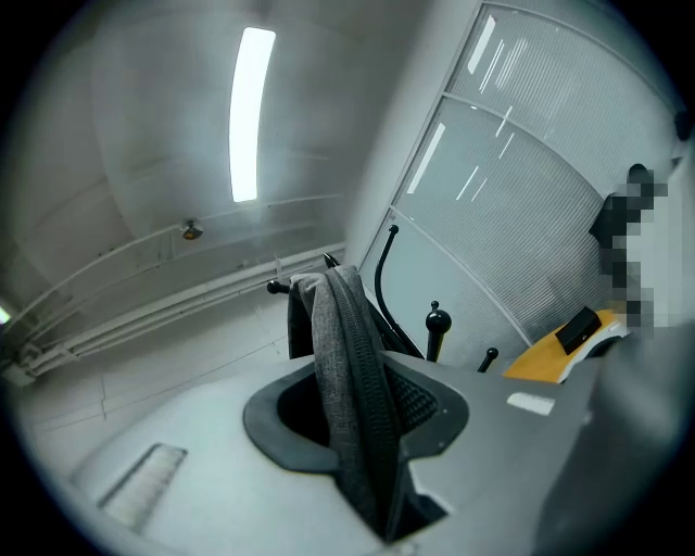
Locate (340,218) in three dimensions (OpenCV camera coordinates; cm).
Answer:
(-10.0, -73.9, 207.0)

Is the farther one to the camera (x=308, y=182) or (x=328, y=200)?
(x=328, y=200)

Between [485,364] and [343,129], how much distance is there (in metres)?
2.181

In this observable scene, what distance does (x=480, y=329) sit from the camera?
1141 mm

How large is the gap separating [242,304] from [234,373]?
0.783m

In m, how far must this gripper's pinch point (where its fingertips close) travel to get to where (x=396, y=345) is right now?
0.194

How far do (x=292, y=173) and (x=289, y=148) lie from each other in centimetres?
28.4

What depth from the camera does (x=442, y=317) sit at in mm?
124

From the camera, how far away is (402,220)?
4.738ft

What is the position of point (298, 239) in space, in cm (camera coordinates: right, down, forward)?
(-71.2, -50.9, 223.8)

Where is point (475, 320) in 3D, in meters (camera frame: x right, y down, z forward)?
(1.086, 0.393, 1.165)

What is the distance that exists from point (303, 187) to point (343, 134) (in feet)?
2.576

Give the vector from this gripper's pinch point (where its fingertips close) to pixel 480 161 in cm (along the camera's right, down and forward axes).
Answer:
(89.5, -83.2, 68.3)

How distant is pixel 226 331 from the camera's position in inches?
59.19

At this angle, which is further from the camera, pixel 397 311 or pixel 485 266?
pixel 397 311

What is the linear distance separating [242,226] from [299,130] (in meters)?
1.275

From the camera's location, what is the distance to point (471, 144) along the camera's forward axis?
783 mm

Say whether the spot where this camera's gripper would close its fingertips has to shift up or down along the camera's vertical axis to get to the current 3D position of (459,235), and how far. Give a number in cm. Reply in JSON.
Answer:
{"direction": "up", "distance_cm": 36.3}

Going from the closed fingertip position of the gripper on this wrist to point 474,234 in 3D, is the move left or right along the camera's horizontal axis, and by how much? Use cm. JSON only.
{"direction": "right", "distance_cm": 92.4}

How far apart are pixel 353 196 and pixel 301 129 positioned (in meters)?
0.918

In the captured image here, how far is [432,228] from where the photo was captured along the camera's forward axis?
1251 mm

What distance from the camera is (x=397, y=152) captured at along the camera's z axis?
121.3 centimetres

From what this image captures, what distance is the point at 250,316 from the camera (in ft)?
5.576

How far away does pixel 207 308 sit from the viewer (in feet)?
5.091

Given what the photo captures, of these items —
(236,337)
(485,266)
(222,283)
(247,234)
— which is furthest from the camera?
(247,234)

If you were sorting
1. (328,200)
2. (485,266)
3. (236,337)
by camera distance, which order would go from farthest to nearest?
1. (328,200)
2. (236,337)
3. (485,266)

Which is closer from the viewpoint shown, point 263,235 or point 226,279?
point 226,279
